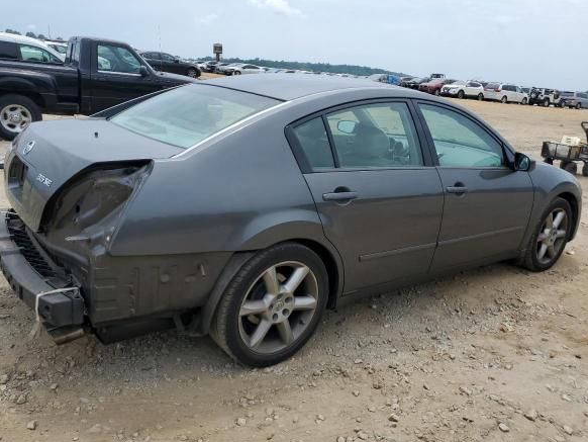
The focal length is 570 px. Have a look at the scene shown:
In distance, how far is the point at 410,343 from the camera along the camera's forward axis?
373 cm

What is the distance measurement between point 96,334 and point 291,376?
111 centimetres

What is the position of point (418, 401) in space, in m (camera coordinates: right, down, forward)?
(0.68, 0.98, 3.12)

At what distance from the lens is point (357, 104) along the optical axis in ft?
11.9

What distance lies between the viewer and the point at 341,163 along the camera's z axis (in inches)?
135

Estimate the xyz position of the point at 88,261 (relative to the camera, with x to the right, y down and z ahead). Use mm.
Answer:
(-945, 186, 2614)

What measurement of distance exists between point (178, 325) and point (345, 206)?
1146 mm

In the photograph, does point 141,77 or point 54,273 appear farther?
point 141,77

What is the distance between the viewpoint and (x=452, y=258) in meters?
4.12

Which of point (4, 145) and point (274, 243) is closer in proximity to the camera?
point (274, 243)

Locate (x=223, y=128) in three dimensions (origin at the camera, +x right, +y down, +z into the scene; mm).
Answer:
(-390, -510, 3156)

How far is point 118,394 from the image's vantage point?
9.59 ft

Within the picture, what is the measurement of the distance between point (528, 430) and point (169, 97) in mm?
3036

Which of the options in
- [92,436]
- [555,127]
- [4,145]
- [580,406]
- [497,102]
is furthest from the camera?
[497,102]

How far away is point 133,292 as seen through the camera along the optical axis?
2661mm

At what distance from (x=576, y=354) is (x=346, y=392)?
67.5 inches

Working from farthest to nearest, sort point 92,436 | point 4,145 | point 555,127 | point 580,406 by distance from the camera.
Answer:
point 555,127 > point 4,145 > point 580,406 > point 92,436

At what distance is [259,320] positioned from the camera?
10.5 ft

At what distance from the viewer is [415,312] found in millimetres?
4159

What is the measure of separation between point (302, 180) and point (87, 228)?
1157 mm

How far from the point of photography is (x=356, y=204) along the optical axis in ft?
11.0

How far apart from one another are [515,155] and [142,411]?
3.35 m
